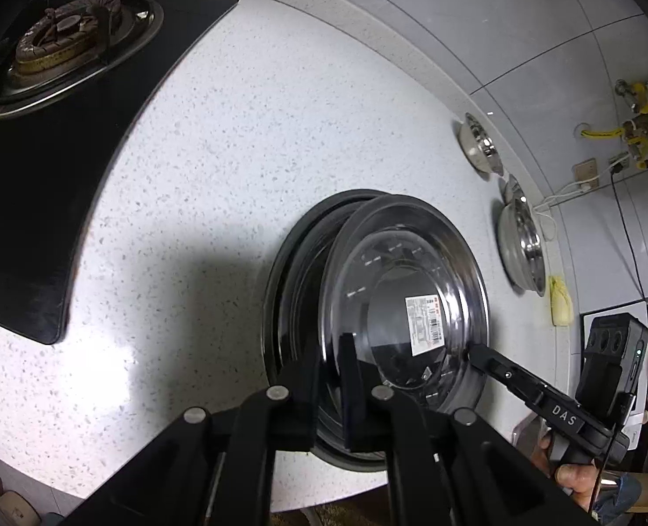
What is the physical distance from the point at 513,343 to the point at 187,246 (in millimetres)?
451

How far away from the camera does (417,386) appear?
16.2 centimetres

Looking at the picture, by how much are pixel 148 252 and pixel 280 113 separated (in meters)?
0.150

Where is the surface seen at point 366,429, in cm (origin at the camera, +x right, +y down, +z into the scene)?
(1.2, 4.7, 6.4)

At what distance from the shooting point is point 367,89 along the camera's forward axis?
0.909 feet

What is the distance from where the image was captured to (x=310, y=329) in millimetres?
131

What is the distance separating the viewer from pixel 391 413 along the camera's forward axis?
6.6 cm

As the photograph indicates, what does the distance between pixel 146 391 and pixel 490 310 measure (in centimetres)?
37.3

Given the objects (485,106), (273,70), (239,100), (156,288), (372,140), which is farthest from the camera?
(485,106)

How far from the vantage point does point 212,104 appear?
0.540ft

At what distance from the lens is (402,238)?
177mm

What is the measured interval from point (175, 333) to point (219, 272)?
0.043 m

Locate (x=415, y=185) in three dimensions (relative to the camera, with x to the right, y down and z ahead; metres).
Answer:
(0.097, -0.084, 0.269)

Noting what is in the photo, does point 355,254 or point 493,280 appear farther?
point 493,280

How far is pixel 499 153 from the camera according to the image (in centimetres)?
50.6

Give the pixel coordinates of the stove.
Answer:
[44, 184]

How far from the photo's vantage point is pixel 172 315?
125mm

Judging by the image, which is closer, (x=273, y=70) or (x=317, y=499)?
(x=317, y=499)
